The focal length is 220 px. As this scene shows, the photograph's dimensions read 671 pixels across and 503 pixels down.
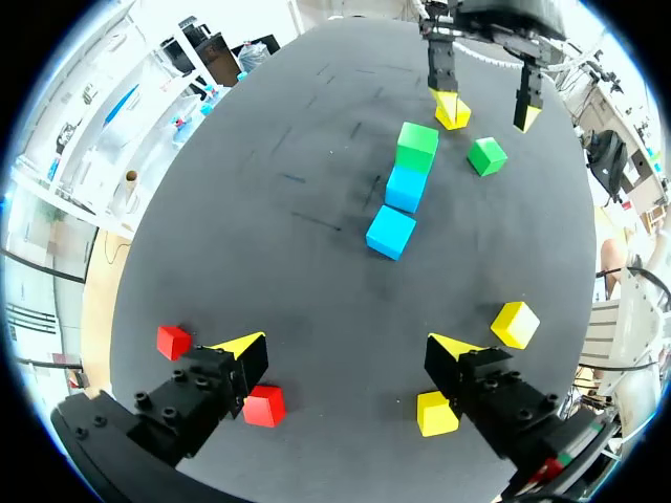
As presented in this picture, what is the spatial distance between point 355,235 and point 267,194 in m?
0.11

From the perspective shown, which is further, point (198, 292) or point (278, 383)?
point (198, 292)

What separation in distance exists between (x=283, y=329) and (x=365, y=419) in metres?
0.11

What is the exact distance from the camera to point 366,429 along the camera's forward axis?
0.15m

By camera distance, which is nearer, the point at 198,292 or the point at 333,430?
the point at 333,430

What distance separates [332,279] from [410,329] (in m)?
0.08

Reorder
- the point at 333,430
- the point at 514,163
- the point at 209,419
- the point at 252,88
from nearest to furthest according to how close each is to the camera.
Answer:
1. the point at 209,419
2. the point at 333,430
3. the point at 514,163
4. the point at 252,88

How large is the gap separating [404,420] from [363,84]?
1.364 feet

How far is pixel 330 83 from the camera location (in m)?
0.26

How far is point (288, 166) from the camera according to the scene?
0.23m

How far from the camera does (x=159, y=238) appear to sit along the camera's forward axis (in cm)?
23.3

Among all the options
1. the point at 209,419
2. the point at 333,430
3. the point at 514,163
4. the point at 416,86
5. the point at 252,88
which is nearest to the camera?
the point at 209,419

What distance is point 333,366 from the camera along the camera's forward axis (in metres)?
0.17

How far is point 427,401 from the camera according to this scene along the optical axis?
0.14 meters

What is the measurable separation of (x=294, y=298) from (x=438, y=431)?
0.17 metres

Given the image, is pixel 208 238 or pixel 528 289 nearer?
pixel 528 289

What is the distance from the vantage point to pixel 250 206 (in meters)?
0.22

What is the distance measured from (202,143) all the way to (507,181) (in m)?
0.43

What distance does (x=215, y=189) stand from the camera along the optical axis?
0.23m

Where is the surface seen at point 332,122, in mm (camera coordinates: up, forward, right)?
(166, 237, -16)

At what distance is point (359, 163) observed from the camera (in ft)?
0.71

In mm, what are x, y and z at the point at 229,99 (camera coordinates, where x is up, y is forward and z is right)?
(294, 292, -218)

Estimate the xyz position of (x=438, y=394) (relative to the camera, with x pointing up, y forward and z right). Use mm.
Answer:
(-119, 149, 80)
